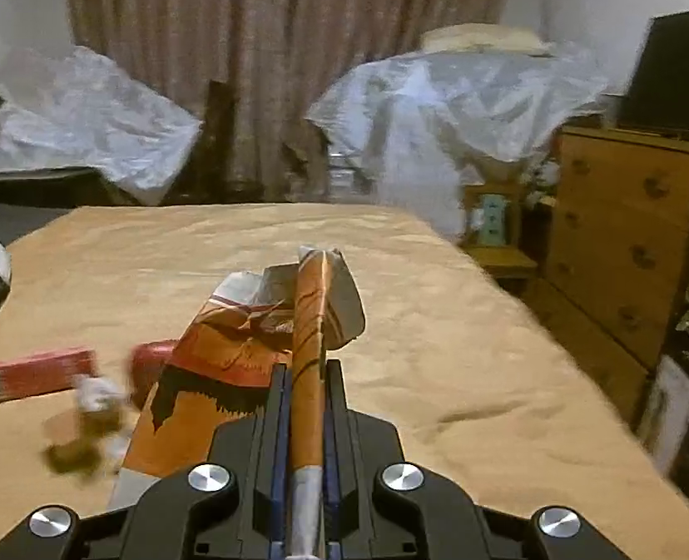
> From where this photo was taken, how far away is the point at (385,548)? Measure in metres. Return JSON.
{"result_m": 0.07}
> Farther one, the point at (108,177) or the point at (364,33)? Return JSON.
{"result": "point at (364,33)"}
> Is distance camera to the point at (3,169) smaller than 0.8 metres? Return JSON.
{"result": false}
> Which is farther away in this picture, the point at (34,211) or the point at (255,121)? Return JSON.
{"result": "point at (255,121)"}
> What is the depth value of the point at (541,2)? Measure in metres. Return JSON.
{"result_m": 2.57}
